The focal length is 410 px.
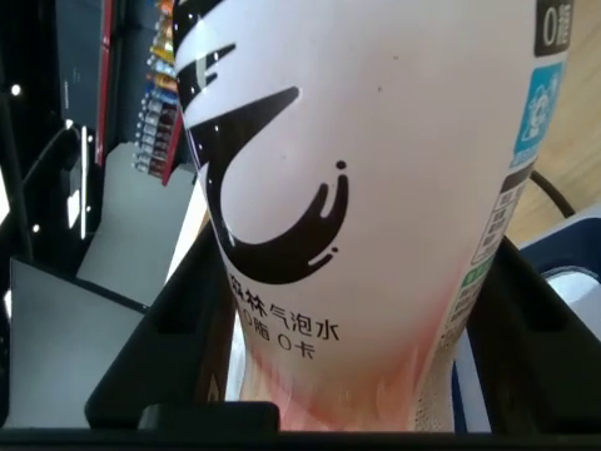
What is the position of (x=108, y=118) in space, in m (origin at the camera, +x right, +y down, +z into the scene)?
(-1.034, -0.577, 2.242)

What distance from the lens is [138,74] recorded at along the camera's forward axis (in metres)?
2.102

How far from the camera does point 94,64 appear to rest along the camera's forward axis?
7.187 ft

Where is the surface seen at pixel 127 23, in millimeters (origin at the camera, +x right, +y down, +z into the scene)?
(-812, -950, 1944)

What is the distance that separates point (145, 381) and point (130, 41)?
2276mm

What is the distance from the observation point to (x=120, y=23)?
6.288ft

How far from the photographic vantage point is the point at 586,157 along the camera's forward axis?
0.670 feet

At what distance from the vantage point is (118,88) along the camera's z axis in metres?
2.165

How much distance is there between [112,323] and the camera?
627 mm

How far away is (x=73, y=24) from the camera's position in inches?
81.49

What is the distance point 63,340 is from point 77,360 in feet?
0.199

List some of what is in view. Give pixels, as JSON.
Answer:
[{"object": "bottle", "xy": [354, 188]}]

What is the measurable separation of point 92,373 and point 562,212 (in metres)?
0.800

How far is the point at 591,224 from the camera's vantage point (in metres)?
0.120

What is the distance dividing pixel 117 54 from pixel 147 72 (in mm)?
151
